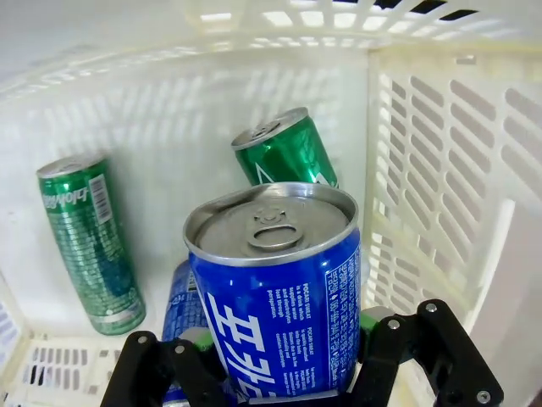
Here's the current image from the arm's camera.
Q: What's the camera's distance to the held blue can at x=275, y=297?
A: Roughly 83mm.
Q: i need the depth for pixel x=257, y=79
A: Roughly 193mm.
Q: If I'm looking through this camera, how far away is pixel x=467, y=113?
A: Roughly 117mm.
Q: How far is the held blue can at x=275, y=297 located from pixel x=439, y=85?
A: Roughly 132mm.
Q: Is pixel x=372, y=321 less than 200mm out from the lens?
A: Yes.
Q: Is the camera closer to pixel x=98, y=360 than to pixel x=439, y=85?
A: No.
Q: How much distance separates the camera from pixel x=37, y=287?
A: Roughly 231mm.
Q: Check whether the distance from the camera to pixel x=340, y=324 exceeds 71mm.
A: Yes.
